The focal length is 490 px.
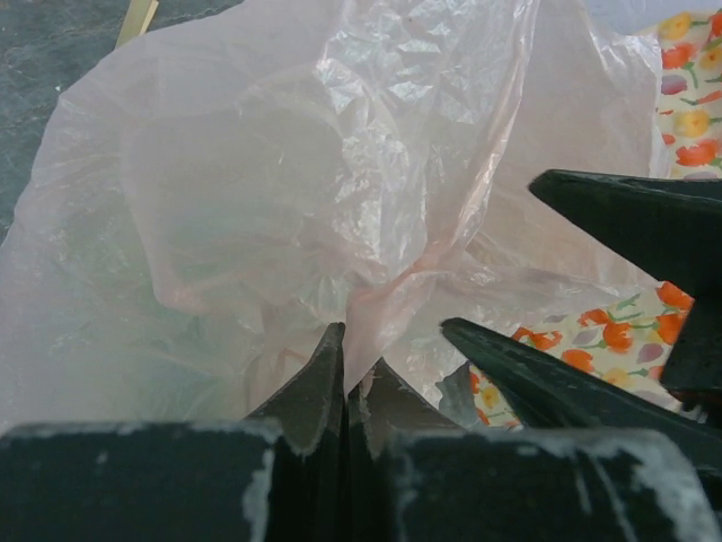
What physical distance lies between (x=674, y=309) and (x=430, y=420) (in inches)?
20.02

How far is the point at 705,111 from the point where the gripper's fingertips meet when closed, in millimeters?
496

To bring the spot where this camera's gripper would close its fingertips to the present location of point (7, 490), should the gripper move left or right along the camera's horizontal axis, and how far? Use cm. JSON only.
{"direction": "left", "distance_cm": 1.9}

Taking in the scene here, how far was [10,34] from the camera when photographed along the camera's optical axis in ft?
1.48

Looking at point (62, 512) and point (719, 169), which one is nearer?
point (62, 512)

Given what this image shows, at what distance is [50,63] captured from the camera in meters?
0.47

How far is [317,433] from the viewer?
0.07 metres

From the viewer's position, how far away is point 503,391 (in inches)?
6.14

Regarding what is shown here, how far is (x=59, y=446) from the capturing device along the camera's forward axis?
0.107 ft

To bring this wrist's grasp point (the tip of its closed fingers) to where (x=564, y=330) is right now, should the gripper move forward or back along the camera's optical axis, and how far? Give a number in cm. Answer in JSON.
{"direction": "forward", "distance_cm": 42.1}

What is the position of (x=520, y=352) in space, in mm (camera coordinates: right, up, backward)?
(47, -24, -143)

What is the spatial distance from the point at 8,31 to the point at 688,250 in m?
0.57

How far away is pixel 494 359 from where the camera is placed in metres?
0.15

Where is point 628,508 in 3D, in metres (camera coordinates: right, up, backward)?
(0.017, -0.015, -0.030)

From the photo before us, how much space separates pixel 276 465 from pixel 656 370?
56.3 centimetres

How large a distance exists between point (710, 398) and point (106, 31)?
0.60 metres

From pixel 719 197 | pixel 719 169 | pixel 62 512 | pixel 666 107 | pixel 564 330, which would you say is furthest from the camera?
pixel 564 330

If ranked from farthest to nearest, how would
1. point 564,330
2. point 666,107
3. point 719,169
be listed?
1. point 564,330
2. point 666,107
3. point 719,169

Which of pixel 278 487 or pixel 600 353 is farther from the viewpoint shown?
pixel 600 353

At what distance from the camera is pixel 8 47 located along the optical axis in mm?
449

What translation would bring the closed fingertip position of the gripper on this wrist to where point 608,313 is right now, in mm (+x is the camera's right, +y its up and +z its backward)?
(274, -27, -384)

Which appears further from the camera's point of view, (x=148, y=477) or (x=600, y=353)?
(x=600, y=353)

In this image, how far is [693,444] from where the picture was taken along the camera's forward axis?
11.4 cm

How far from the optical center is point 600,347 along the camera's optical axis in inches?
21.28

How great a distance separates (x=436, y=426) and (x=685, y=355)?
143mm

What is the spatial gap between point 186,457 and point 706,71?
59.5 centimetres

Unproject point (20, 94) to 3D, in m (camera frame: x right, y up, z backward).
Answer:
(-0.317, 0.165, -0.446)
